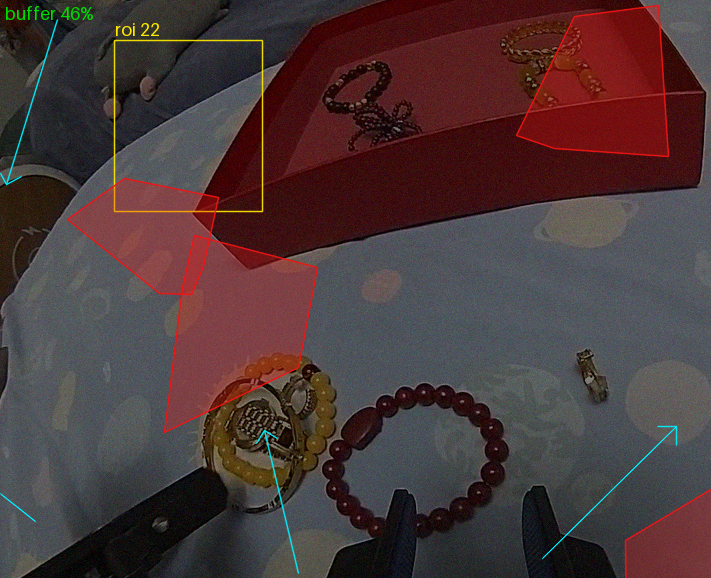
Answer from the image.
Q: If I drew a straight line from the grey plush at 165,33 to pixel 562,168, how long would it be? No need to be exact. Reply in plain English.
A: Going straight from the grey plush at 165,33 to pixel 562,168 covers 119 cm.
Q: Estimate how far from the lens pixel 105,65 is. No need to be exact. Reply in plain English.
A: Pixel 105,65 sits 102 cm from the camera.
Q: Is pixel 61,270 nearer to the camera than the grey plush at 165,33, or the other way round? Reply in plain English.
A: Measured from the camera, the closer of the grey plush at 165,33 and pixel 61,270 is pixel 61,270.
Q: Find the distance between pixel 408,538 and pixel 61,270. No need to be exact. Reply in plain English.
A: The distance from pixel 408,538 to pixel 61,270 is 53 cm.
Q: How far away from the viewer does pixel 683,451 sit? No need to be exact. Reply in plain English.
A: From the look of it, pixel 683,451 is 12 cm from the camera.
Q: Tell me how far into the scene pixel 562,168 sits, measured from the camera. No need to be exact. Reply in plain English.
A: The estimated depth of pixel 562,168 from the camera is 19 cm.
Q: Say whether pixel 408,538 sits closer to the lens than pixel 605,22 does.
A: Yes.
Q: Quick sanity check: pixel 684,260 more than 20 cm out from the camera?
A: No.
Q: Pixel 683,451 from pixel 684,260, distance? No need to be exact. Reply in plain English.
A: Pixel 684,260 lies at a distance from pixel 683,451 of about 8 cm.
